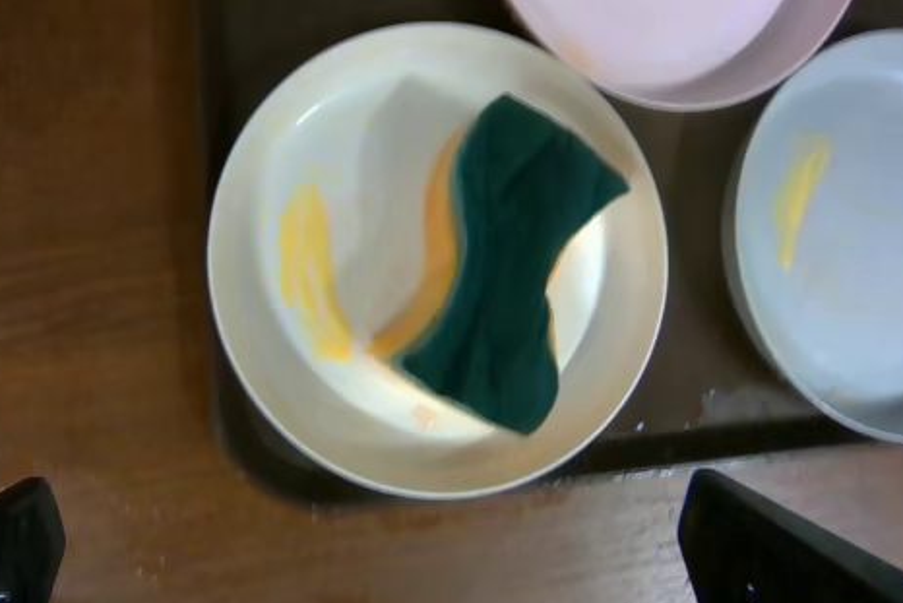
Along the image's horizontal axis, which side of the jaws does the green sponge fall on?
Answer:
right
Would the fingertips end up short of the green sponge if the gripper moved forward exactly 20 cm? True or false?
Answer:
false
